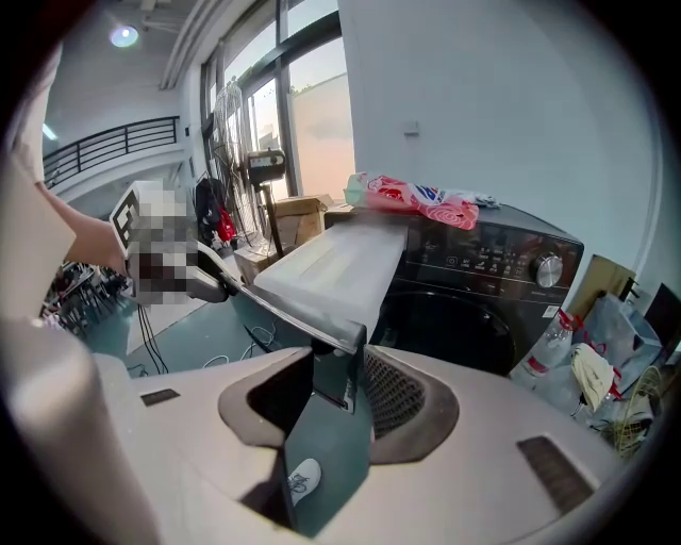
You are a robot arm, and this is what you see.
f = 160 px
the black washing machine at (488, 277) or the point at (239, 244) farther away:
The point at (239, 244).
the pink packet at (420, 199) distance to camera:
26.9 cm.
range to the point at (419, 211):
25.6 cm.
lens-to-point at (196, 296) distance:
15.9 cm.
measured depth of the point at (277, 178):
68.8 cm.
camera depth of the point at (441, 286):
30.0 cm.
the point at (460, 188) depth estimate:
71.9 cm.
